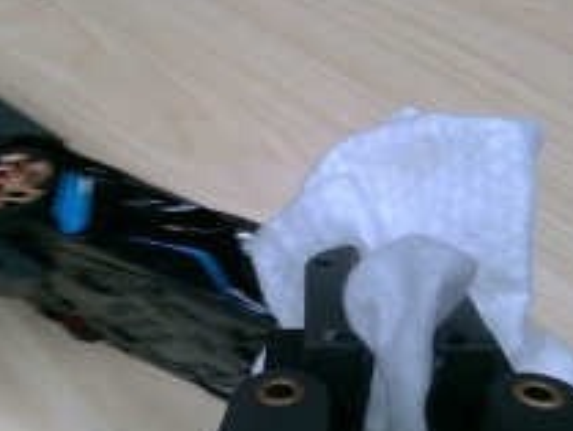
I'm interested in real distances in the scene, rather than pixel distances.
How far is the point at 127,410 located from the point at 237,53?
6.96 inches

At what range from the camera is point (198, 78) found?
0.905ft

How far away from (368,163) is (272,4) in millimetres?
234

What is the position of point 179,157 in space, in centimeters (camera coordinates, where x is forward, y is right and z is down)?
(24.3, -4.2, -2.3)

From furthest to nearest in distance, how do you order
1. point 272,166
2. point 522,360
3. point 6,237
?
point 272,166 > point 6,237 > point 522,360

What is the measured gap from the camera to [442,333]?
0.080m

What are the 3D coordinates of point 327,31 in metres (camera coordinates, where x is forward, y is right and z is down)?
(0.296, 0.020, -0.089)

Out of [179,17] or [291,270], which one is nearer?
[291,270]

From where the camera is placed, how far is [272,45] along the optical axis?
29.1cm

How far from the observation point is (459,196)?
9.7cm

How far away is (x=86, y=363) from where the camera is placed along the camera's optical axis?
0.184 m

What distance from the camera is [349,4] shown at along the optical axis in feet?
1.025

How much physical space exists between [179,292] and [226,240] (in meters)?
0.015

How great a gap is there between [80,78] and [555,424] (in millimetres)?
264

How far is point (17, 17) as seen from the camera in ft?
1.032

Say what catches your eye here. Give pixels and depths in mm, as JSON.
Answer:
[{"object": "white wipe", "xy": [420, 253], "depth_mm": 86}]

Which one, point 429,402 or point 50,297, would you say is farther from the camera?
point 50,297

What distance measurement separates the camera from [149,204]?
5.60 inches
